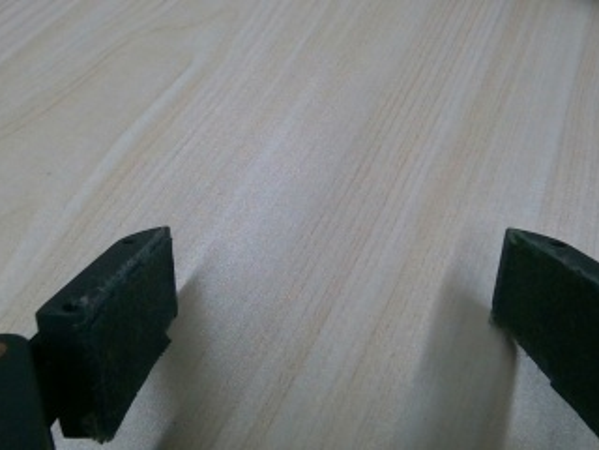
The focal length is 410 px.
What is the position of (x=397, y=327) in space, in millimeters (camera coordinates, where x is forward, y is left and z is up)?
(100, -24, -25)

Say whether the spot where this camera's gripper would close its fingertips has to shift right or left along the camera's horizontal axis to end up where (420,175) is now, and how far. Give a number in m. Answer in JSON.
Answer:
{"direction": "right", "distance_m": 0.026}

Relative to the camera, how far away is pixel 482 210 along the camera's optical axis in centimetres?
11.6

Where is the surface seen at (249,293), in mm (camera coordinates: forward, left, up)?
(103, 13, -17)

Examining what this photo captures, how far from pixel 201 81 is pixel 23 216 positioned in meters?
0.069

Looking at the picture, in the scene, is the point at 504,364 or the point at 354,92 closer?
the point at 504,364

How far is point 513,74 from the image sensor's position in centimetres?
14.4

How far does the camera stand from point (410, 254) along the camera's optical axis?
109 millimetres

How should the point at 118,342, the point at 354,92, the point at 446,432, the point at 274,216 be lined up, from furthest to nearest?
the point at 354,92
the point at 274,216
the point at 446,432
the point at 118,342

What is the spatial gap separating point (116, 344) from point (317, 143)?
84 millimetres

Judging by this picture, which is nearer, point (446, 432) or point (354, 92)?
point (446, 432)

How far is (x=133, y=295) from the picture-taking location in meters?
0.071

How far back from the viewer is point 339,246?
0.110 m

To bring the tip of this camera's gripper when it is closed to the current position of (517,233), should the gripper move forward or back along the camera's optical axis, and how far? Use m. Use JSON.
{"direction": "back", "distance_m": 0.029}

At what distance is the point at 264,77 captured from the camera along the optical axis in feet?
0.462

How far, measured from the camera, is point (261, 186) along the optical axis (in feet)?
0.390

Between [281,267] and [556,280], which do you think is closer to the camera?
[556,280]

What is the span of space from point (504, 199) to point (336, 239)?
0.170ft

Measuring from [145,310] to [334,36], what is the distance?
124mm

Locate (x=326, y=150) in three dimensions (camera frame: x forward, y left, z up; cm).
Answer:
(12.6, -0.8, 2.3)

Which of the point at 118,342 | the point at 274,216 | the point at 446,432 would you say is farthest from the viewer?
the point at 274,216

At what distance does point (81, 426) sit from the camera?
0.208 feet

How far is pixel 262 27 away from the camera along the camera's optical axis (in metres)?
0.154

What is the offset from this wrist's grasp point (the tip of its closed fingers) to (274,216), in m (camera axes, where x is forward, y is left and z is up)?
(0.002, 0.017, 0.009)

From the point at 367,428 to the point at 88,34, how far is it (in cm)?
16.1

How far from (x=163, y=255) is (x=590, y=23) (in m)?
0.183

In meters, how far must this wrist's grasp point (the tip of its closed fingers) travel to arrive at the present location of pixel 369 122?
0.046
